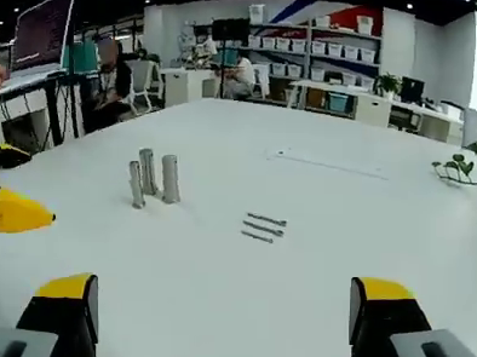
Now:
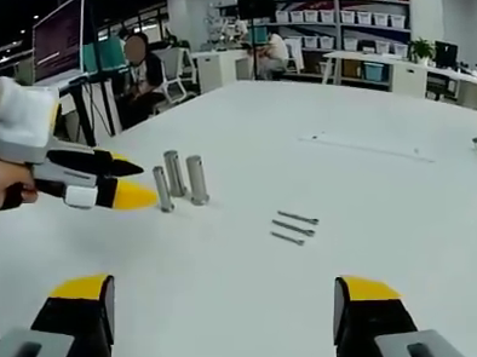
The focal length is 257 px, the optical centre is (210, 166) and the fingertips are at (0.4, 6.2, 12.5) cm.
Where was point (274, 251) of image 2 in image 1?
[245, 250]
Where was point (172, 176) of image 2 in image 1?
[145, 173]
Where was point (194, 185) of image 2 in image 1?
[167, 184]
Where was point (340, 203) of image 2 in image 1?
[308, 211]
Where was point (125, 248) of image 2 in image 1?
[99, 242]
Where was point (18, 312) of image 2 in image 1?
out of view
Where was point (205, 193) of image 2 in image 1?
[177, 192]
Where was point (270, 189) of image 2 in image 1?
[239, 194]
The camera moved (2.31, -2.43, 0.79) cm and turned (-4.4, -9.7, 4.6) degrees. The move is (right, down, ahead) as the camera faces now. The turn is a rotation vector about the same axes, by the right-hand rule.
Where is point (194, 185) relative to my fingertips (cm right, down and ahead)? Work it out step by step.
Match in image 1: (167, 184)
Lens distortion: small
Corrected for the turn = (167, 184) rotated by (4.4, 9.7, -4.6) degrees = (212, 166)
Parallax in y = 166 - 185 = -19 px
Pixels from centre = 166 - 166 = 0 px
Depth = (focal length · move down - pixels from centre · move ahead) / parallax = (257 · (-2.43) - 0 · 0.79) / (-19) = (-624.51 - 0) / (-19) = -624.51 / (-19) = 32.9 cm
Right of the camera = (x - centre x) · depth / focal length = (194 - 210) · 32.9 / 257 = -2.0 cm
Down from the camera = (y - centre y) · depth / focal length = (185 - 166) · 32.9 / 257 = 2.4 cm
Offset = (right, down, depth) - fingertips = (-2.0, 2.4, 32.9) - (0.4, 6.2, 12.5) = (-2.4, -3.8, 20.4) cm
Is that point where the fingertips would close? no
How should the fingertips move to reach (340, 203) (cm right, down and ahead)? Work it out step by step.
Match in image 1: (308, 211)
Lens distortion: too large to triangulate
Depth by eye ≈ 30.0 cm
Right of the camera ≈ 16.9 cm
Down from the camera ≈ 4.9 cm
Offset = (right, down, depth) - fingertips = (16.9, 4.9, 30.0) - (0.4, 6.2, 12.5) = (16.5, -1.3, 17.5) cm
Is that point where the fingertips would close? no
